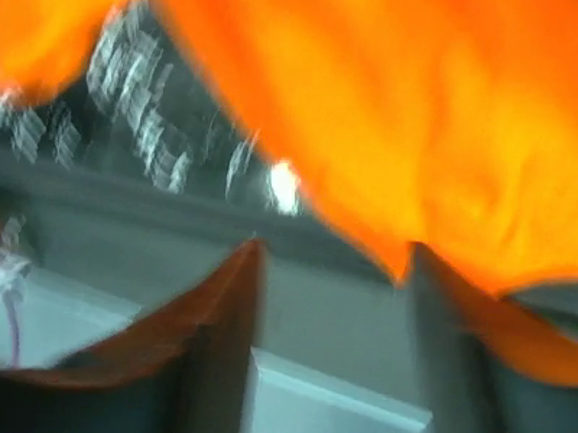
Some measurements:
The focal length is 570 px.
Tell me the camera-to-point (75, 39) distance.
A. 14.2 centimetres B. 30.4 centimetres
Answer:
B. 30.4 centimetres
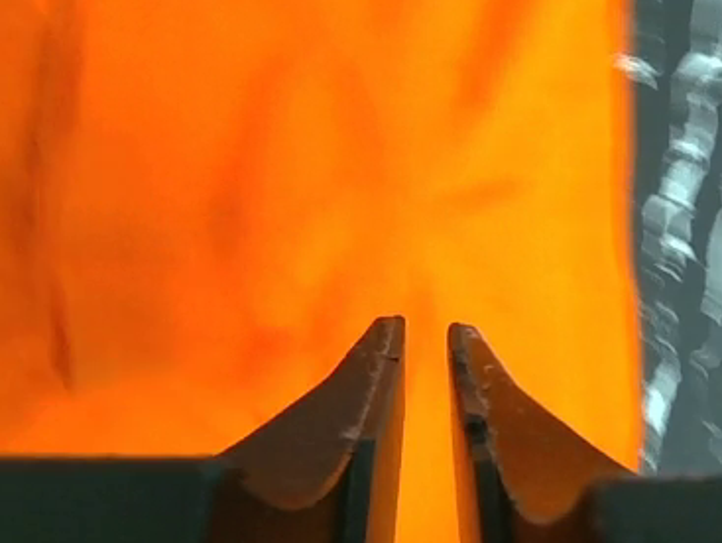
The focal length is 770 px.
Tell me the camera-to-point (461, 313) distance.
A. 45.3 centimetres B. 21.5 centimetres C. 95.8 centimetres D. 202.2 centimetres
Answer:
B. 21.5 centimetres
